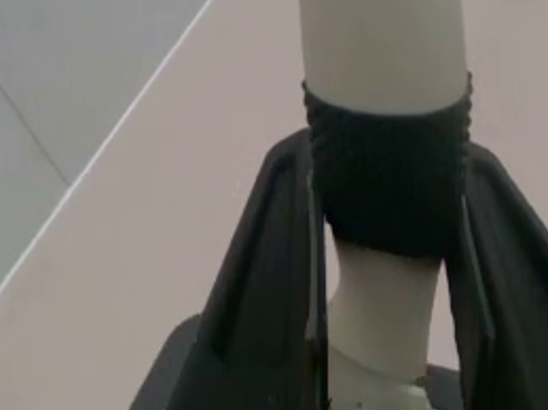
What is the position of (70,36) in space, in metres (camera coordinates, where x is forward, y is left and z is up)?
(0.591, 0.171, 0.142)

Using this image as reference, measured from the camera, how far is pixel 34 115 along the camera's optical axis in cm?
56.1

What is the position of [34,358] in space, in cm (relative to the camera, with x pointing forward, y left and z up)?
(47.3, 15.9, -10.2)

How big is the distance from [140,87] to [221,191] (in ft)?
0.647

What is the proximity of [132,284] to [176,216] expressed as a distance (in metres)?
0.065

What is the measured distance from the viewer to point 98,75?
623 millimetres

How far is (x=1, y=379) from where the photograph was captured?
0.469m

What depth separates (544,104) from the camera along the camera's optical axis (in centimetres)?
49.3

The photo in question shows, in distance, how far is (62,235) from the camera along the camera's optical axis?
1.830 ft

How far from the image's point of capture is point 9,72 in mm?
536

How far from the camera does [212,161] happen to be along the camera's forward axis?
22.21 inches

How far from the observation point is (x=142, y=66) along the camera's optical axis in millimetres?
680

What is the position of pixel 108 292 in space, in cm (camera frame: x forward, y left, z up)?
(49.4, 11.5, -6.2)

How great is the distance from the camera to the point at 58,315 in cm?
49.4

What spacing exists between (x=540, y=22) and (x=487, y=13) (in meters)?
0.052
